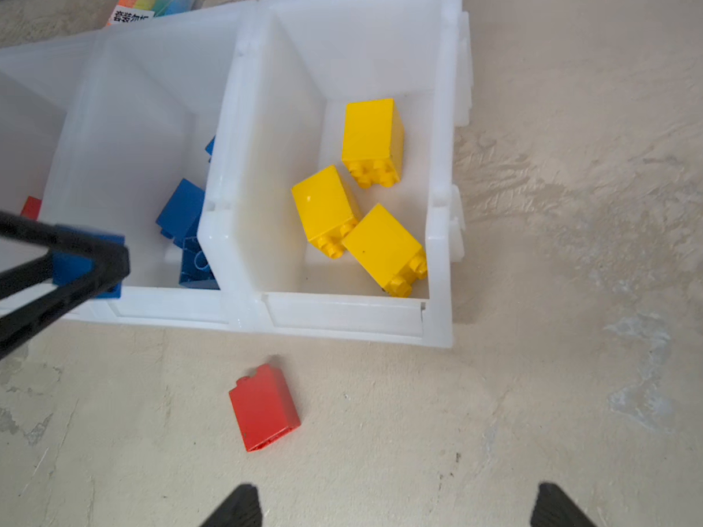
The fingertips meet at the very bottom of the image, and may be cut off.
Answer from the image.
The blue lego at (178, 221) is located 269 millimetres from the end effector's fingertips.
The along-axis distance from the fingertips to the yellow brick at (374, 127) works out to 198 millimetres.
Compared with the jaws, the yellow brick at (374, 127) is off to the left.
